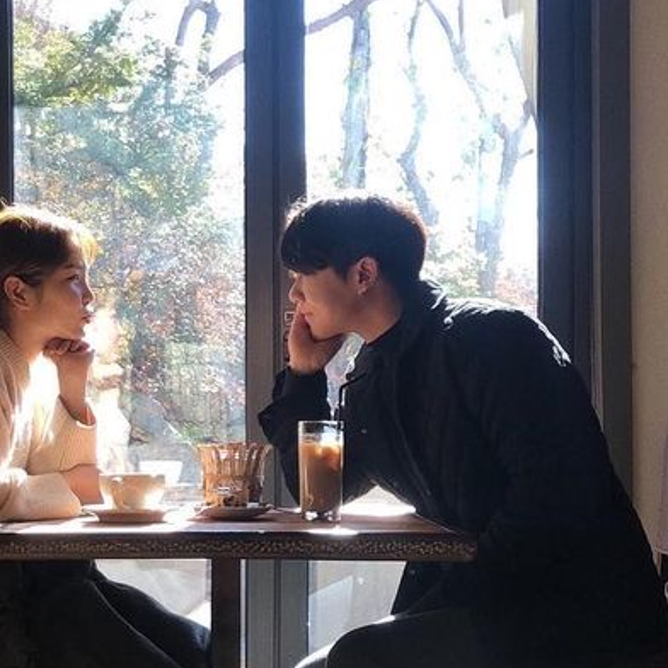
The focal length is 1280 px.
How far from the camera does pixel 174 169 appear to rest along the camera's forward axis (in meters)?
2.81

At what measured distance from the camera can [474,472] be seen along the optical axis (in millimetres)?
2088

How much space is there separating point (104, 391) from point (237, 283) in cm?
37

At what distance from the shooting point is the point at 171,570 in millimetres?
2780

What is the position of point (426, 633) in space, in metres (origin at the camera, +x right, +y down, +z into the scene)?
(0.15, 0.47, 2.00)

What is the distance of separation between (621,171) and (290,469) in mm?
963

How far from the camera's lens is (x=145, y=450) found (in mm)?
2758

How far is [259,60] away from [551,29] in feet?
2.08

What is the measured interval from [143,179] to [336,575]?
96 centimetres

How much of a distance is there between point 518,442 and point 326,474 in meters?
0.30

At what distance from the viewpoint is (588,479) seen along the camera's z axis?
6.61 feet

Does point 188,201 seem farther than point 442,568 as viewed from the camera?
Yes

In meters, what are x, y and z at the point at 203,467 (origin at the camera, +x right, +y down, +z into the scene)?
(-0.22, 0.22, 2.12)

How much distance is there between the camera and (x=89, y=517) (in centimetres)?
209

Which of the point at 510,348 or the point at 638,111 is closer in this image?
the point at 510,348

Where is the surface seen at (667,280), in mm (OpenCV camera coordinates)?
(696, -109, 2767)

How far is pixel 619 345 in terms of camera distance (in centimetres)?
276

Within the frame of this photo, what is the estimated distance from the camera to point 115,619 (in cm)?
196

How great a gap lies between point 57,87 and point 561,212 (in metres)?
1.13

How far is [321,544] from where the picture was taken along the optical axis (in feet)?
5.69

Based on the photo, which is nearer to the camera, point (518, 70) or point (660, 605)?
point (660, 605)
